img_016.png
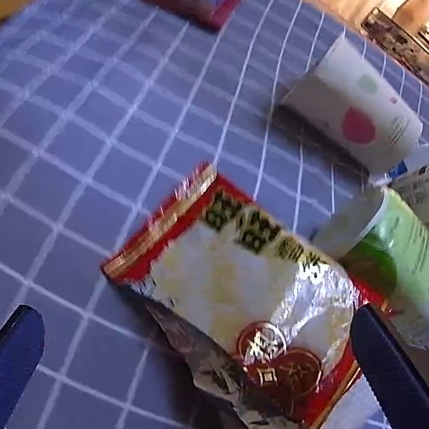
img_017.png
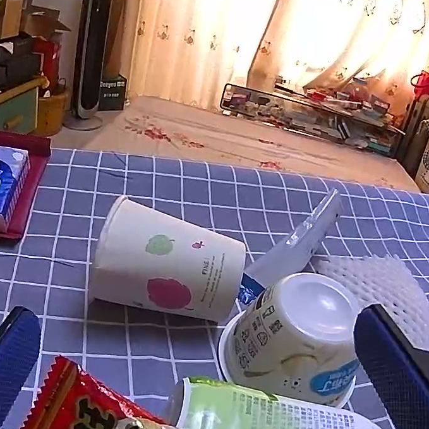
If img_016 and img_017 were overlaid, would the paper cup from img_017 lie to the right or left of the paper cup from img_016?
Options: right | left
left
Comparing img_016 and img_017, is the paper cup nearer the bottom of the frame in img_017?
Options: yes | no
yes
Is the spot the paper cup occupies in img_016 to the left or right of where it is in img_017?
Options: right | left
right
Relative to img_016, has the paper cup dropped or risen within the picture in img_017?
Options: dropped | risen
dropped
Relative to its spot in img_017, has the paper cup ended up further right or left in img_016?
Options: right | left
right
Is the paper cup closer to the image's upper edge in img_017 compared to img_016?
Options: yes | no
no
